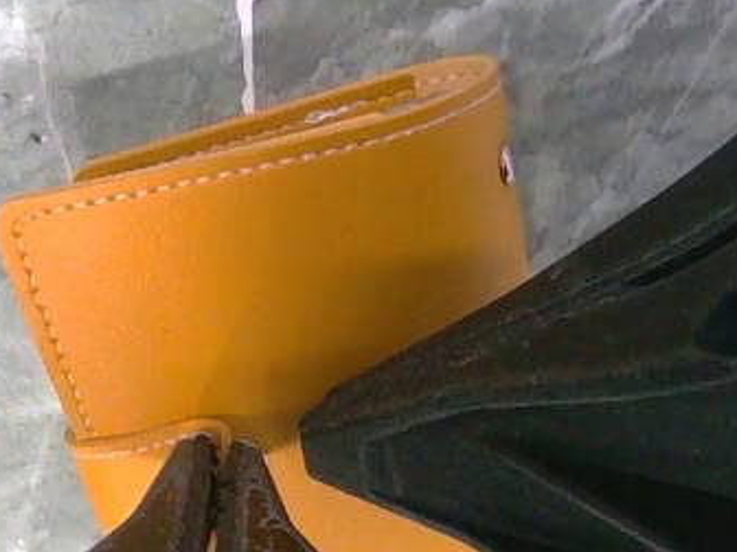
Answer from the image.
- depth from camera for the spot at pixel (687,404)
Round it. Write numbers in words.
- Eleven centimetres.
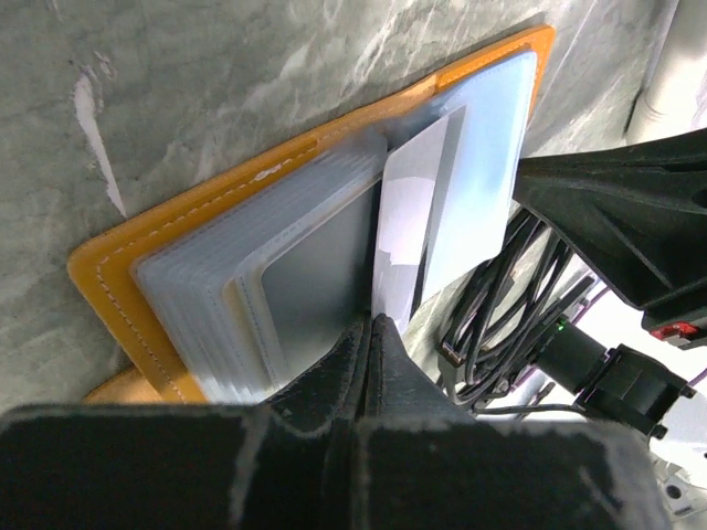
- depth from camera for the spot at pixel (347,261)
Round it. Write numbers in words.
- Twelve centimetres.
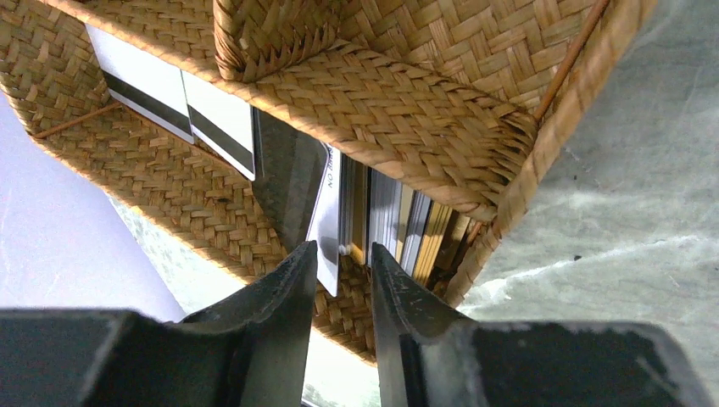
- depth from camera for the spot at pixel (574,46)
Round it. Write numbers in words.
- Eleven centimetres.
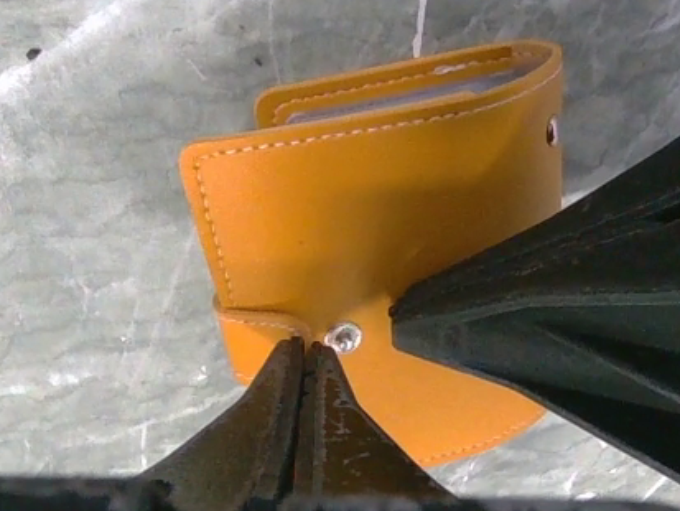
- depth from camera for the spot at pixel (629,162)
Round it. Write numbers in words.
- Eighteen centimetres.
